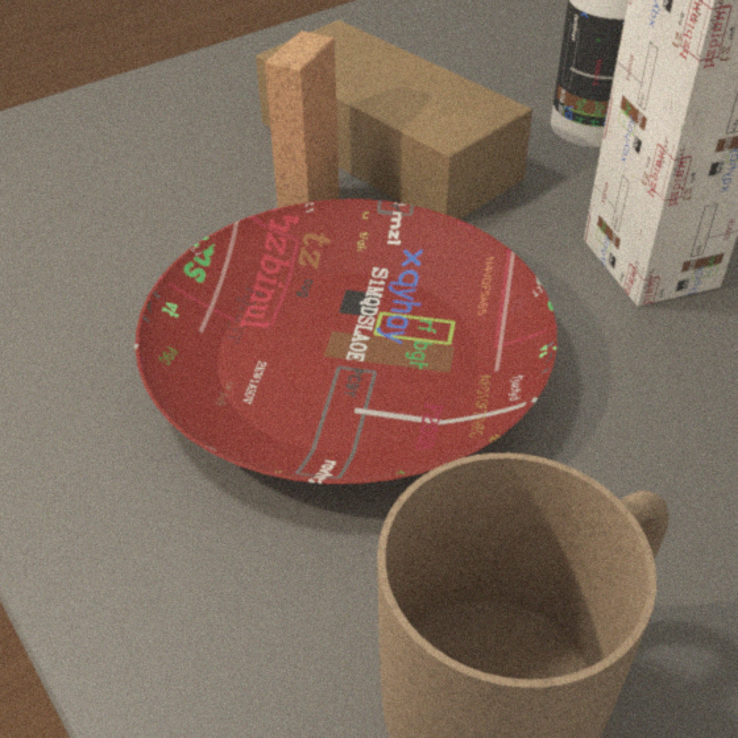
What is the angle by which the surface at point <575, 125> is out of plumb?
1 degree
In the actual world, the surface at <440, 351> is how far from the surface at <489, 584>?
14.9 centimetres
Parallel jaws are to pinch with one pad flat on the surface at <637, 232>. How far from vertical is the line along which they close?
90 degrees
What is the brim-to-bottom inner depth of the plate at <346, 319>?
2.4 centimetres
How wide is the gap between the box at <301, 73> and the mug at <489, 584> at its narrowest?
26.2 centimetres
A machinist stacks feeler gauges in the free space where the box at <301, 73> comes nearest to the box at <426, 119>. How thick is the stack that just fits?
2.3 centimetres
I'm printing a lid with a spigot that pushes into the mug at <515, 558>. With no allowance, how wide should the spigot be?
8.1 centimetres
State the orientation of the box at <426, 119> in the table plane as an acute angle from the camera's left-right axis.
46 degrees
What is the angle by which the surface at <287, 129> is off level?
90 degrees
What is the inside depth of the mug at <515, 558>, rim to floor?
8.6 centimetres
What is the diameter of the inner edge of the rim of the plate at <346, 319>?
20.3 centimetres
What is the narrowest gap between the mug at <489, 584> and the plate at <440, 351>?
4.9 centimetres
